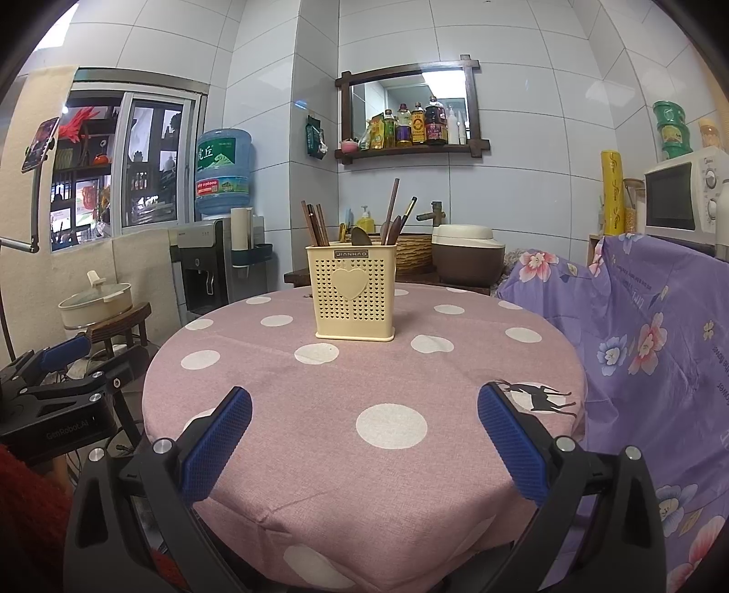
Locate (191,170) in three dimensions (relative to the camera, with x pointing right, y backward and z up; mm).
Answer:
(-867, -1073, 681)

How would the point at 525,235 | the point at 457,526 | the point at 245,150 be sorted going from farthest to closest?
1. the point at 525,235
2. the point at 245,150
3. the point at 457,526

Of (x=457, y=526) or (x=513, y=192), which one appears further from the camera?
(x=513, y=192)

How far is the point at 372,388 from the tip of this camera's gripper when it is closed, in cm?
20.1

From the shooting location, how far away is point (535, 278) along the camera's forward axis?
70.4 cm

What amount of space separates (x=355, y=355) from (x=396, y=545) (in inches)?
11.38

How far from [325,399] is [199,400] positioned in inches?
6.23

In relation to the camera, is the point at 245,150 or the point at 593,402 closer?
the point at 593,402

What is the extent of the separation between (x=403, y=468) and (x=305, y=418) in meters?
0.116

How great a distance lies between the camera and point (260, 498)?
165mm

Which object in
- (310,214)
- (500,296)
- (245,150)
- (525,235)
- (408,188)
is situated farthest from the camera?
(408,188)

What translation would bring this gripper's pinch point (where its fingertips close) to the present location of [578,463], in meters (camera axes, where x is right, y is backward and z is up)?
(0.059, 0.077, -0.007)

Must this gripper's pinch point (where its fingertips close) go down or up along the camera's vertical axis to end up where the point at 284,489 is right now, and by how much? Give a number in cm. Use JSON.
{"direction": "down", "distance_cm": 10.4}

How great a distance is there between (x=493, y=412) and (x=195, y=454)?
104 millimetres

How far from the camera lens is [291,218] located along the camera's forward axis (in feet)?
3.658

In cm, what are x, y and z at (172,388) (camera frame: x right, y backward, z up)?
(-25.8, -29.8, -10.9)

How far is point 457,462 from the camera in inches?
7.88

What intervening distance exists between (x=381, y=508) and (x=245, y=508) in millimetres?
103

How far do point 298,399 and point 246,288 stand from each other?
952mm

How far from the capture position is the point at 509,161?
1023 millimetres

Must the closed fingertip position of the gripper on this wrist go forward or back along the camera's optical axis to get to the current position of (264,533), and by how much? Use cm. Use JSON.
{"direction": "forward", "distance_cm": 2.0}

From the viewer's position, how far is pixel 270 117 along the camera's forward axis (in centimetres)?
100.9

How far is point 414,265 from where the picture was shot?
984mm

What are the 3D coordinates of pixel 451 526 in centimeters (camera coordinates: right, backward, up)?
(6.1, -14.7, -15.6)

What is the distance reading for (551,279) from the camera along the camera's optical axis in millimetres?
676

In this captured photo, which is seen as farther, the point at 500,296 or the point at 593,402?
the point at 500,296

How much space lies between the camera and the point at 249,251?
100.3 centimetres
